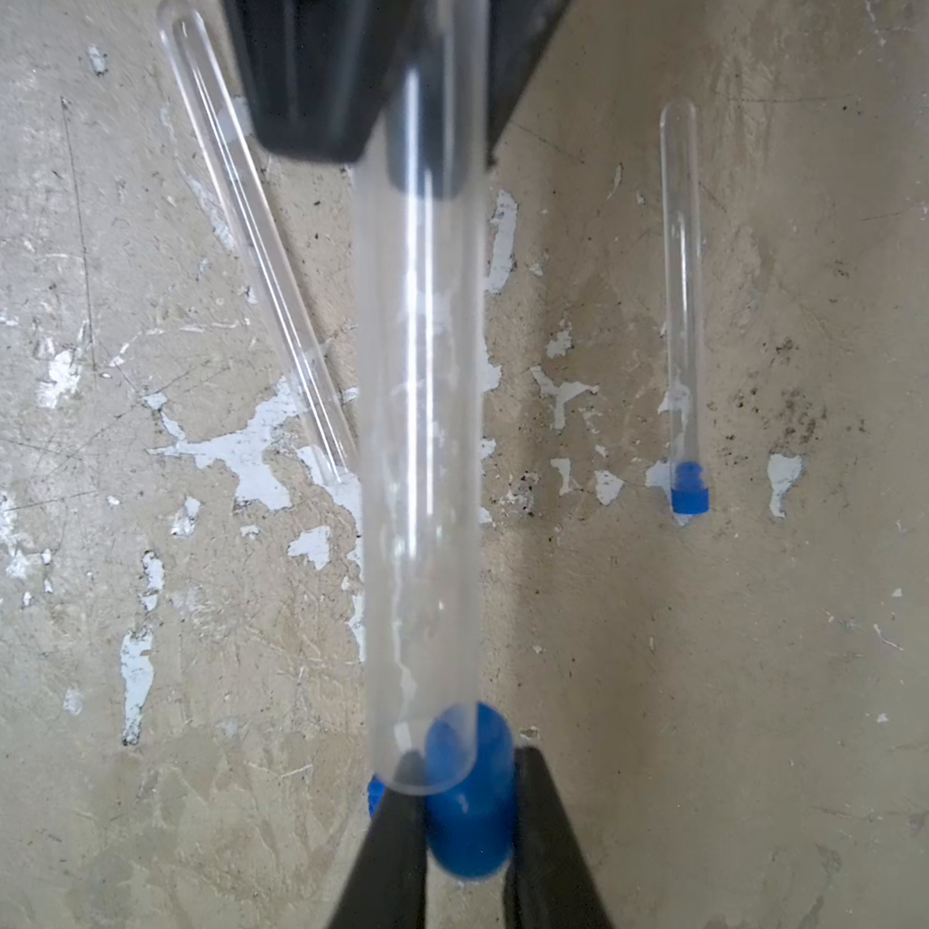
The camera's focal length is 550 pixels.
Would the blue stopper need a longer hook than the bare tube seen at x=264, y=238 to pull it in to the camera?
no
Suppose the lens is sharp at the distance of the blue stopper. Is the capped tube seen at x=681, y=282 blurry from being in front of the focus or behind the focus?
behind the focus
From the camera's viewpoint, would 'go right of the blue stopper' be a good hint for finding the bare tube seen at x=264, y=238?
no
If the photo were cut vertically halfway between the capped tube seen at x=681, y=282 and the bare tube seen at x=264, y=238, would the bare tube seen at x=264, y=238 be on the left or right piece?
left
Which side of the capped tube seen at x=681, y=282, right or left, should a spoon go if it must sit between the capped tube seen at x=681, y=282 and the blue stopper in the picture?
left
